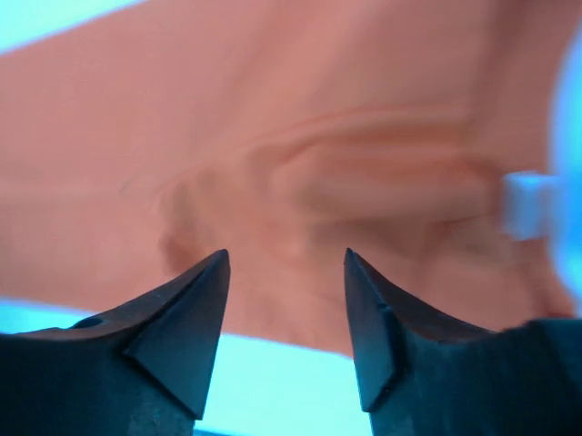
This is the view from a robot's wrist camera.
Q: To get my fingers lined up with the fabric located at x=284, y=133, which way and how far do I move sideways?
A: left 0.003 m
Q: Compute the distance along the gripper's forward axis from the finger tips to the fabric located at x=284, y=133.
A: 0.070 m
